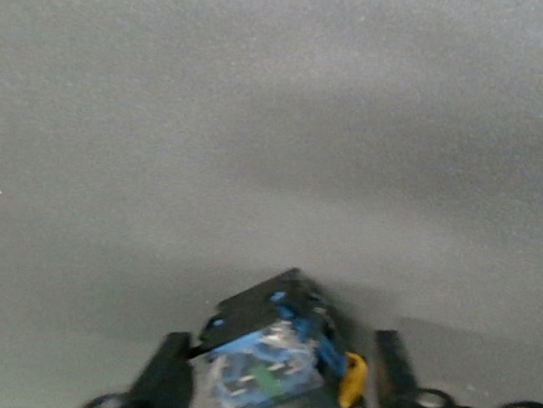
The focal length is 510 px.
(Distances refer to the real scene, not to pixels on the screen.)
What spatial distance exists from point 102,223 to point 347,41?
0.323 feet

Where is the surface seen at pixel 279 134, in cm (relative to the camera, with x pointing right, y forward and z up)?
(0.2, 14.6, 2.0)

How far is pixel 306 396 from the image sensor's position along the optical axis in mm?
141

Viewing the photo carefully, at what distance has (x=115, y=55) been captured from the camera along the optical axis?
14.6 cm

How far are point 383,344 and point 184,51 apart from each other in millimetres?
101

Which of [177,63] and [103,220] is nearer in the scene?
[177,63]

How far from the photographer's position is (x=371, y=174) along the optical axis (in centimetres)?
14.5

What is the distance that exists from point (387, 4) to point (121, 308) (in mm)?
134

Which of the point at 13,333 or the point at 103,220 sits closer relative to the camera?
the point at 103,220

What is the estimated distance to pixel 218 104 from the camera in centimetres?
14.6

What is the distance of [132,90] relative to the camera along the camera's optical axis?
15.0 cm

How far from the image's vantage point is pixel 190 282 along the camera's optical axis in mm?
174

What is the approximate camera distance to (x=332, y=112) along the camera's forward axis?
0.460ft

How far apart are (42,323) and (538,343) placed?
0.573 feet

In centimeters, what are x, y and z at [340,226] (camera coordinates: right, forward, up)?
(2.1, 15.4, -0.7)

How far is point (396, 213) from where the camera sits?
149 mm

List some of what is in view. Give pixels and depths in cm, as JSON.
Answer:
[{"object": "tilted button", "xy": [267, 383], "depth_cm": 14.1}]
